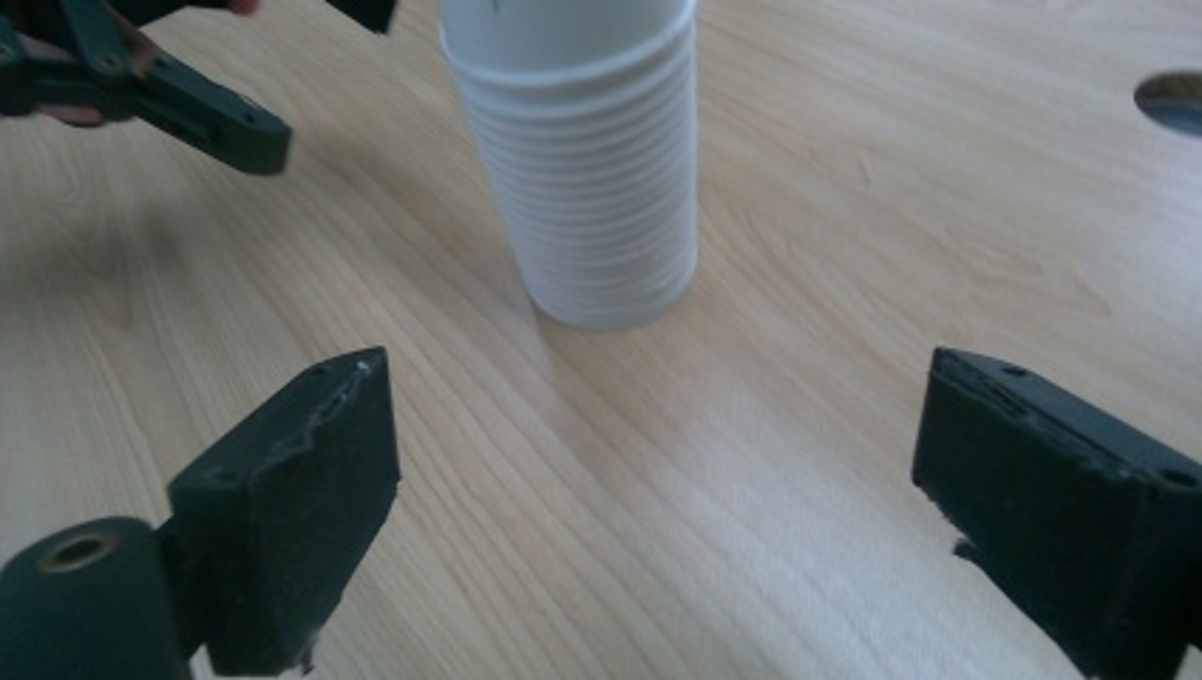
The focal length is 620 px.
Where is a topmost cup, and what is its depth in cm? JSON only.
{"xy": [511, 35], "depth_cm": 14.6}
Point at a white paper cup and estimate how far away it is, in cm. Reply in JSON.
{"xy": [574, 69], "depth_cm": 15.0}
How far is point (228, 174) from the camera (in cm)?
33.2
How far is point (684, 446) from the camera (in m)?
0.21
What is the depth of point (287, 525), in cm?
6.6
